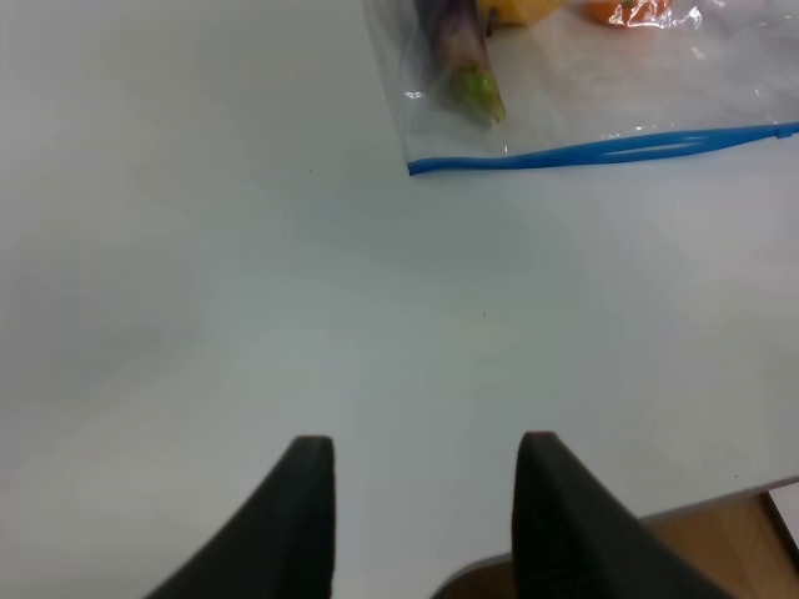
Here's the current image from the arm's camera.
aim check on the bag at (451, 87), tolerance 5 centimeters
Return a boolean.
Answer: True
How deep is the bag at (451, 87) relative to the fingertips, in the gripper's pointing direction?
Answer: 39.0 centimeters.
